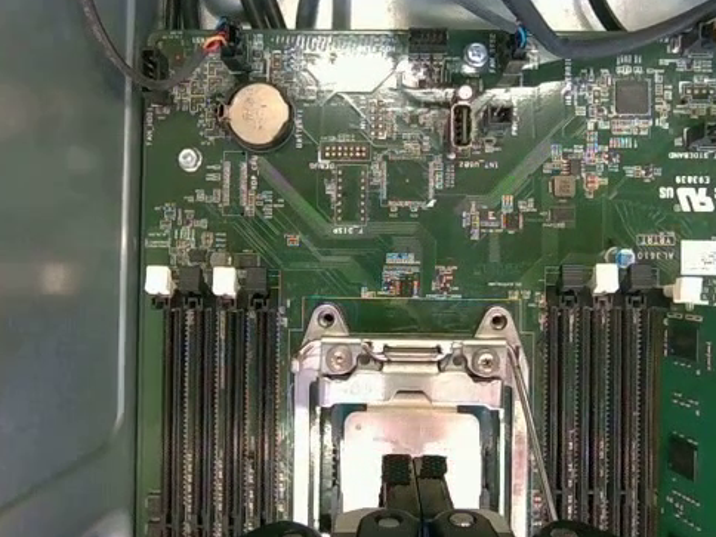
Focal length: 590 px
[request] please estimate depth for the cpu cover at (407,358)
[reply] Around 7.3 in
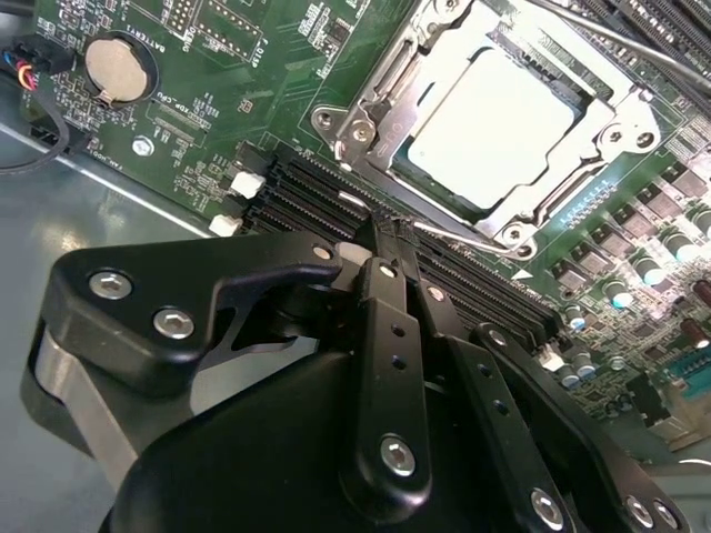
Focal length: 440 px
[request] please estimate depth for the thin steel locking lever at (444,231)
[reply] Around 6.9 in
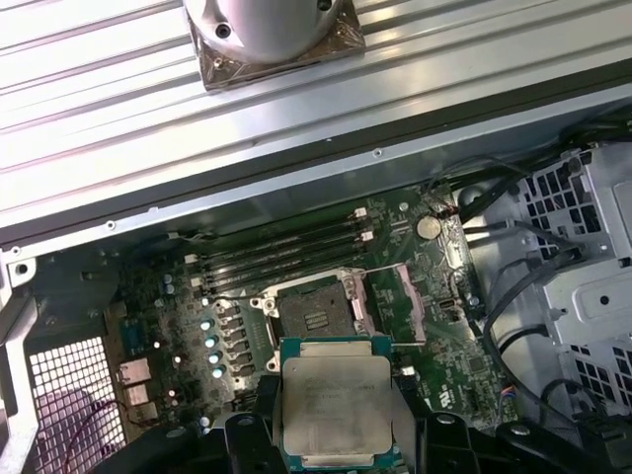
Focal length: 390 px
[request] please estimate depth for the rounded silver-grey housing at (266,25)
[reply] Around 12.7 in
